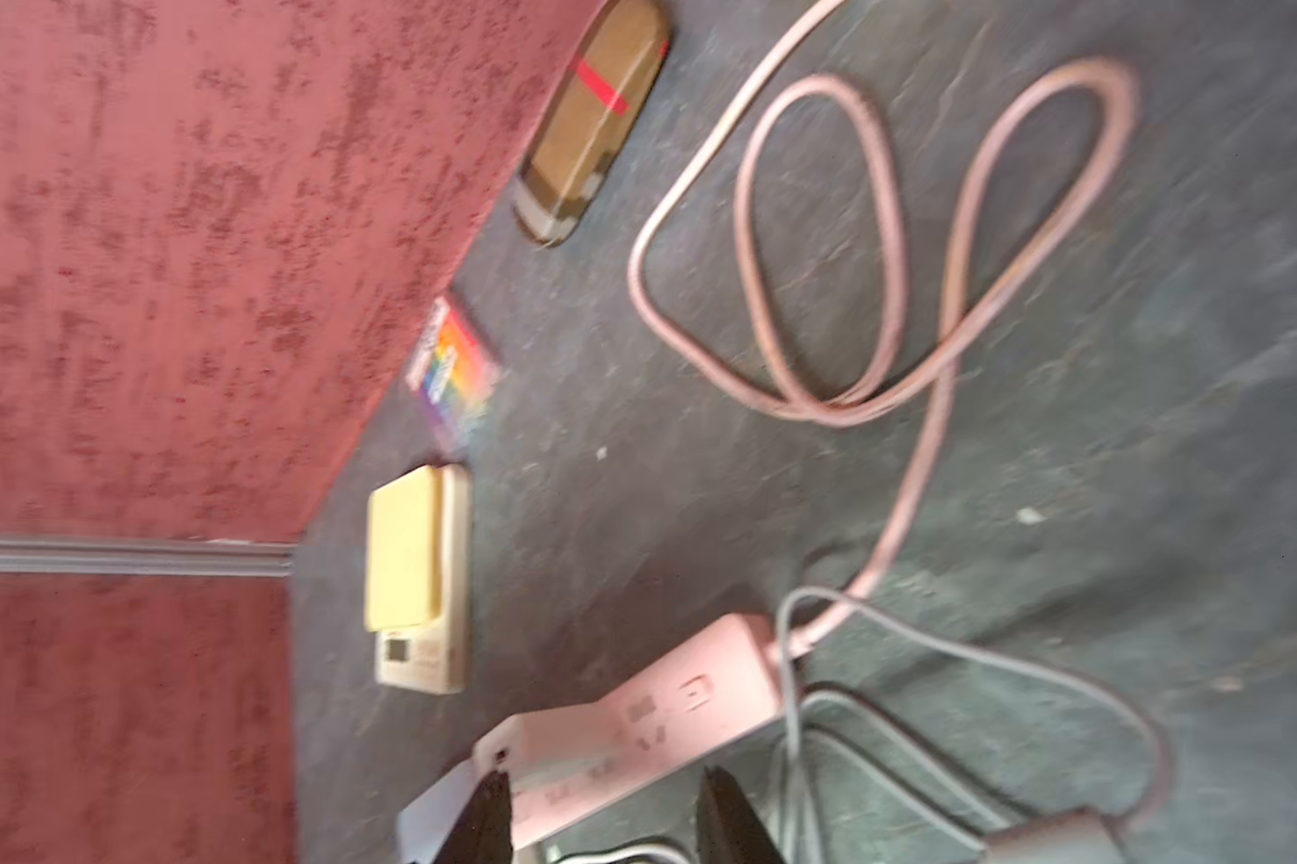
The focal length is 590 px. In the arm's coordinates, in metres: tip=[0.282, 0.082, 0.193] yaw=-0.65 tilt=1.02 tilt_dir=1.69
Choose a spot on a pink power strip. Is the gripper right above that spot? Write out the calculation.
Pink power strip: at (580, 755)
Spot straight below the gripper: (983, 697)
Offset right in the picture ≈ -0.162 m
Offset up in the picture ≈ -0.039 m
Picture right, in the arm's axes = (cos(yaw), sin(yaw)) = (cos(-0.65), sin(-0.65)) = (0.796, -0.605)
Picture up, in the arm's axes = (-sin(yaw), cos(yaw)) = (0.605, 0.796)
Move = offset right · picture right + offset up · picture up = -0.162 · (0.796, -0.605) + (-0.039) · (0.605, 0.796) = (-0.153, 0.067) m
Target = tip + move = (0.282, 0.082) + (-0.153, 0.067) = (0.129, 0.149) m
Distance to move = √((-0.153)² + 0.067²) = 0.167 m
Lined up (within 0.02 m)? 0.167 ≥ 0.02, so no
